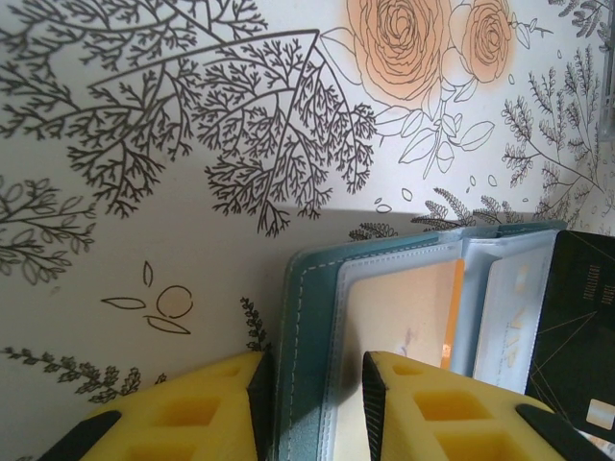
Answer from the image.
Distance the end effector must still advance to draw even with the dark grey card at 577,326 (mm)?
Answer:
56 millimeters
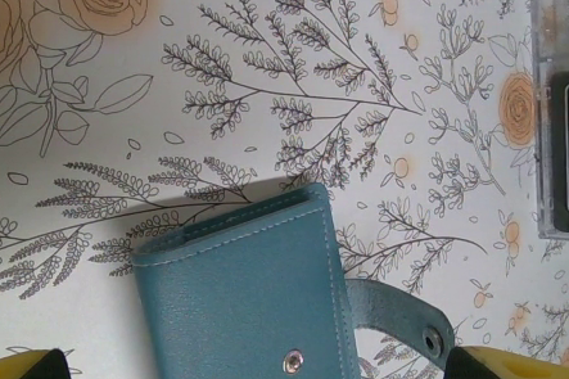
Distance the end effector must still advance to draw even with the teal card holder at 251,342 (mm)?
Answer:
54 millimeters
